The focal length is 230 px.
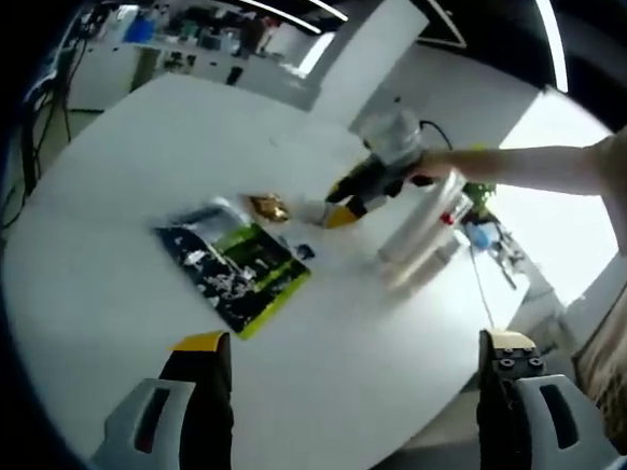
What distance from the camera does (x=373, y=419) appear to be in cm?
15.6

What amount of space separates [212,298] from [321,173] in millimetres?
394

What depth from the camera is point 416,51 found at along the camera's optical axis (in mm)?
2363

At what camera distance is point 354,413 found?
0.515 feet

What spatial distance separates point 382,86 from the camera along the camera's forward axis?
2.83 metres

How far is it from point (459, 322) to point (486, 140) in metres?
2.49

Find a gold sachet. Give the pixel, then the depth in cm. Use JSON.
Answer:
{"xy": [268, 206], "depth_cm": 32.4}

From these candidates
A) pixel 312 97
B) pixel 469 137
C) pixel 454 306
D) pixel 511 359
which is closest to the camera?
pixel 511 359

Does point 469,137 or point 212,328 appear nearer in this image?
point 212,328

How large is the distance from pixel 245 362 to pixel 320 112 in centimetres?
288.8

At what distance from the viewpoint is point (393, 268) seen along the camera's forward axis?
347mm

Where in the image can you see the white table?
[120, 176]

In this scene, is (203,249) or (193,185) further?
(193,185)

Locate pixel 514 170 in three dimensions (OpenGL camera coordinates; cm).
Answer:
(27.5, 9.3, -21.7)

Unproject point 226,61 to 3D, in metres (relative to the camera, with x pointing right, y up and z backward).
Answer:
(-0.867, 1.558, -1.541)

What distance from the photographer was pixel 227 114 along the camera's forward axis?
0.52 m

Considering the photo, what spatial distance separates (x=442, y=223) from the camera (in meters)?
0.29

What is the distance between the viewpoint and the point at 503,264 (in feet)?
2.88

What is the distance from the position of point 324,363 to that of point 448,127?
2874 millimetres
